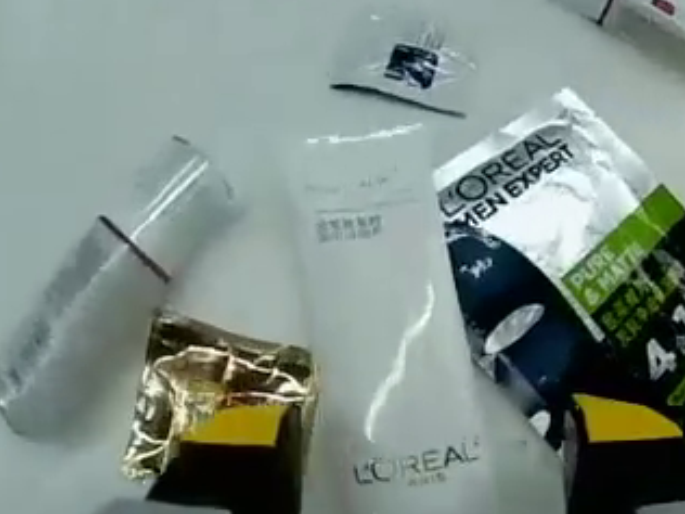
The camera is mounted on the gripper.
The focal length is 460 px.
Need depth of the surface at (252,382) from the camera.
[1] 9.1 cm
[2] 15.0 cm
[2] 15.0 cm
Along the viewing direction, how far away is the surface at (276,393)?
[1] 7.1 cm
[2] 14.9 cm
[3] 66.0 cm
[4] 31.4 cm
[2] 14.9 cm
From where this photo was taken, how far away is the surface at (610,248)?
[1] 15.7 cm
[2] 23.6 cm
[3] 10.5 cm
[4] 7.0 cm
[1] 15.7 cm
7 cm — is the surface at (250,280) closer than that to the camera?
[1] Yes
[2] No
[2] No
